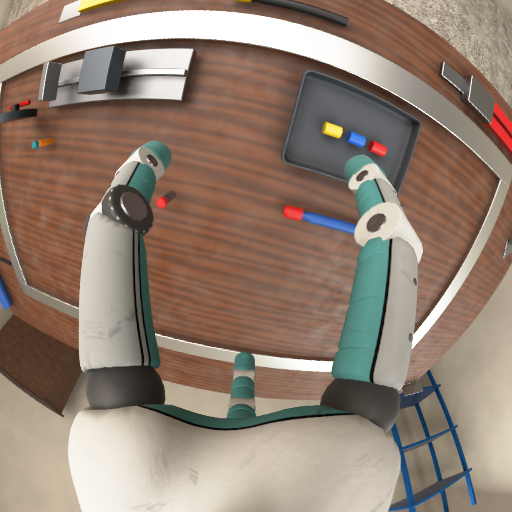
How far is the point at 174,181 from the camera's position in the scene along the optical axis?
0.302 m

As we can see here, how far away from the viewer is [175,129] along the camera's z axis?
263 mm

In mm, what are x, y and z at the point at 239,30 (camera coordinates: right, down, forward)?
(-21, -282, 181)

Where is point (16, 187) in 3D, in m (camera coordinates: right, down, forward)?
(-0.542, -0.155, 0.284)

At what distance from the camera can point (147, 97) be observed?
0.721 feet

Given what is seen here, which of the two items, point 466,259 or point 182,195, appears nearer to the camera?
point 182,195

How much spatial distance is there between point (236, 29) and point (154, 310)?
0.512 metres

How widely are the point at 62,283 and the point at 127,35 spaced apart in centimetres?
54.3

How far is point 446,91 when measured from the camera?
199mm

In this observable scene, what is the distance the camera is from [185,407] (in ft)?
5.648

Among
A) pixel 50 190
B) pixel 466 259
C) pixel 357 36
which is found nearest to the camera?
pixel 357 36

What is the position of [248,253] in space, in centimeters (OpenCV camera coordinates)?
(-1.2, -0.4, 36.1)

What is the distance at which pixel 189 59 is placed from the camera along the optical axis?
19.6 centimetres

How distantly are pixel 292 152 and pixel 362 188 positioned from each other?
224 millimetres

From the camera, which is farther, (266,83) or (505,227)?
(505,227)

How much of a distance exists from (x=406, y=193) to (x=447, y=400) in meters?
2.626

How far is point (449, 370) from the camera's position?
1540mm

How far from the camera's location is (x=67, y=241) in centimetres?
35.4

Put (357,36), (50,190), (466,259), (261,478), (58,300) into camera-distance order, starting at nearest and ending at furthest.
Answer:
(261,478) < (357,36) < (50,190) < (466,259) < (58,300)

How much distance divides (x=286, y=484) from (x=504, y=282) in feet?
8.390

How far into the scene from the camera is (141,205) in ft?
0.204

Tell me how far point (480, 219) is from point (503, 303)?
6.611ft

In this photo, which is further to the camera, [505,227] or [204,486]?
[505,227]
